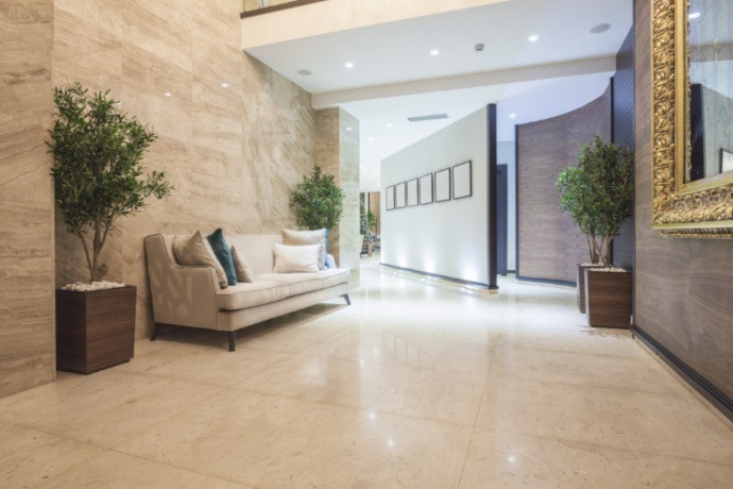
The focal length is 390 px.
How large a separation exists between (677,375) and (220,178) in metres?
4.54

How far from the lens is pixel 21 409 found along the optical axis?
2115 millimetres

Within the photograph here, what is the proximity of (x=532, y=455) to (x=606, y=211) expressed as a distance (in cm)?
334

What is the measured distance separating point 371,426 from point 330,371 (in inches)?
33.5

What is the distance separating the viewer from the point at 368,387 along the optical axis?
7.97 ft

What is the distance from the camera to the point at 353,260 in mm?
7102

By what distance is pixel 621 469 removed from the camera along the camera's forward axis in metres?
1.57

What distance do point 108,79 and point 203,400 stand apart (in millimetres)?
2837

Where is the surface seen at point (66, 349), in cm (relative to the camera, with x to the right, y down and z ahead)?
(-208, 72, 270)

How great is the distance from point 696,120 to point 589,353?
1833 mm

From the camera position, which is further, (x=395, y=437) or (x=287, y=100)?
(x=287, y=100)

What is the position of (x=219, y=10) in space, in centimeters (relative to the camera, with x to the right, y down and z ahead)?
(-170, -270, 450)

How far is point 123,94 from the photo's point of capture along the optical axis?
3443mm

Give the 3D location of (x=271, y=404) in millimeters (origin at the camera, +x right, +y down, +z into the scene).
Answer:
(-532, 895, 2186)

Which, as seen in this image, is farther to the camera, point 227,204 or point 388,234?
point 388,234

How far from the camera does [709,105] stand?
2201 mm

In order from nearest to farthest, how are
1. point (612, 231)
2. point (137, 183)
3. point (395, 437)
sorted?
point (395, 437) < point (137, 183) < point (612, 231)

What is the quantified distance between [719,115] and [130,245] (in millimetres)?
4318

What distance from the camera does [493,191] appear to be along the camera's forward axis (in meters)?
6.46

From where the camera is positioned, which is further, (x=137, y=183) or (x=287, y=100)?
(x=287, y=100)

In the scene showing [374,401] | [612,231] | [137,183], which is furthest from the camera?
[612,231]

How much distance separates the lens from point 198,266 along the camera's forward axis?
3.44 meters

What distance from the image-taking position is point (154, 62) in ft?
12.2
